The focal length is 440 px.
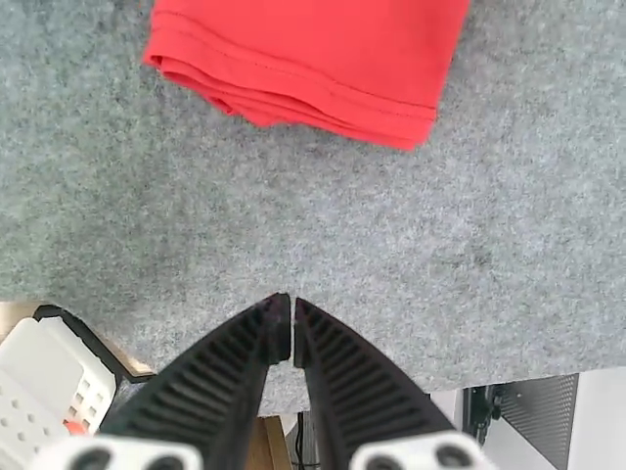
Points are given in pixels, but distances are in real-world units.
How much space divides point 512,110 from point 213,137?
180 millimetres

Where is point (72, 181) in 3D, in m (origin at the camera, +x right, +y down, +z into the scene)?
(-0.127, -0.027, 0.225)

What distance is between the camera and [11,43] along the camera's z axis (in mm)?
202

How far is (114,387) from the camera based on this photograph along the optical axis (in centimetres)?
25.7

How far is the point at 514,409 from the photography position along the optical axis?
3.482 feet

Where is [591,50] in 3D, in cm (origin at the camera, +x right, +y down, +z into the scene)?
(16.6, -11.4, 27.2)

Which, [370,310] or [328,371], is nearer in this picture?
[328,371]

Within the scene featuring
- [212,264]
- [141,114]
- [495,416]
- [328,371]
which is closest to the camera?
[328,371]

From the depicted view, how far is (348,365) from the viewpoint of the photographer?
4.03 inches

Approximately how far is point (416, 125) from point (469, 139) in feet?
0.194

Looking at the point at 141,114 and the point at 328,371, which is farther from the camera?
the point at 141,114

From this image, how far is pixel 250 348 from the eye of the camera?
10.7 cm

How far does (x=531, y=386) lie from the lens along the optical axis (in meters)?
0.983

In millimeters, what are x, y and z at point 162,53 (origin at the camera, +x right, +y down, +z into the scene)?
(-66, -75, 183)

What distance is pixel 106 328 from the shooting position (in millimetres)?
250

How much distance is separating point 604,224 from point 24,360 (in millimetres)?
359

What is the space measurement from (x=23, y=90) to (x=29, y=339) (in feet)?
0.385

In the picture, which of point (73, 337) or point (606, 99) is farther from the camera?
point (606, 99)

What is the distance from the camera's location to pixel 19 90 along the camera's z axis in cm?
20.9

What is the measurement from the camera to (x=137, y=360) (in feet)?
0.852

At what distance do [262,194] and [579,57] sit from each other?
0.695ft

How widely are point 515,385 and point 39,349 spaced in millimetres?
1054

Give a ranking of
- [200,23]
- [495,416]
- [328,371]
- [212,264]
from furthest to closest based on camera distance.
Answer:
[495,416] > [212,264] > [200,23] > [328,371]
